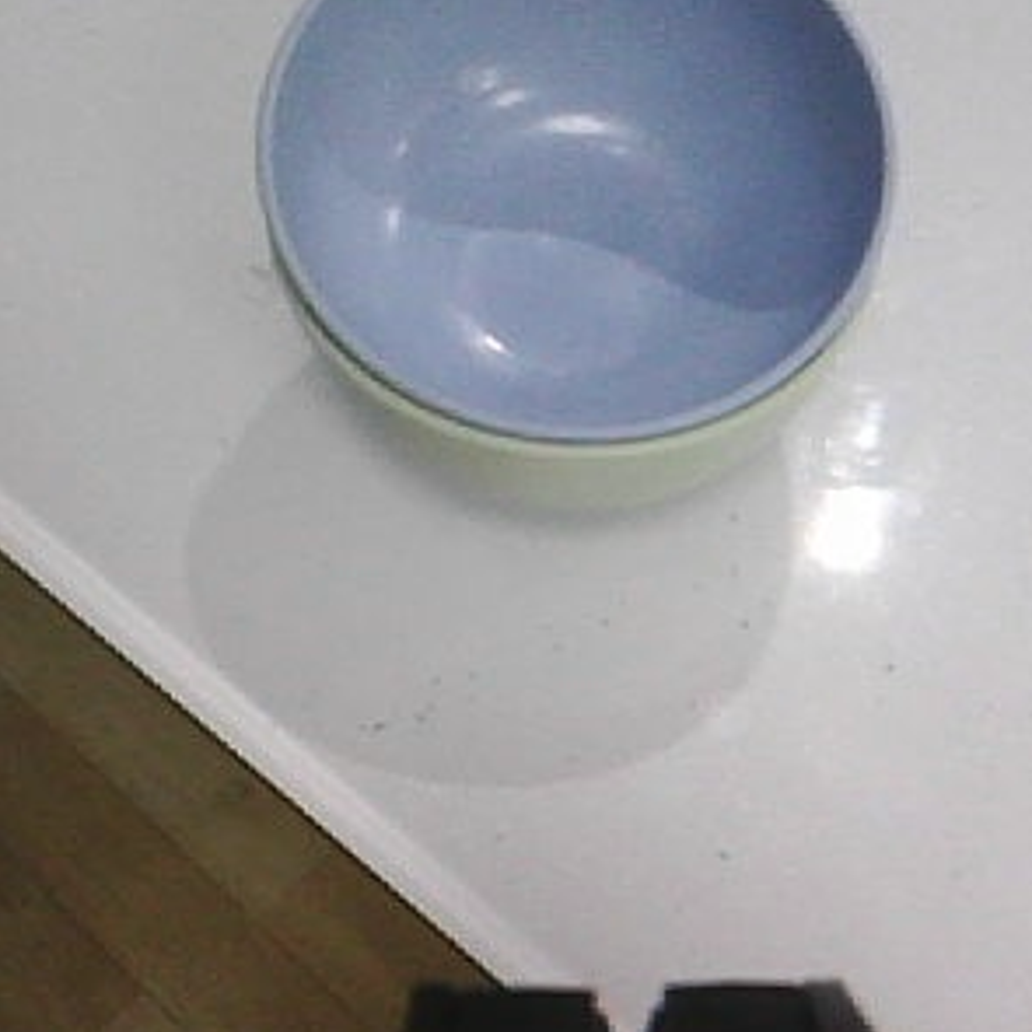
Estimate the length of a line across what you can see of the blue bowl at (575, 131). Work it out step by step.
Physical size ~ 13.4 cm
Edge pixels: (260, 160), (886, 160)
Size in pixels = 886 - 260 = 626 px
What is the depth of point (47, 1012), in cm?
110.0
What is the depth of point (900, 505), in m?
0.415
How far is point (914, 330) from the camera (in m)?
0.442
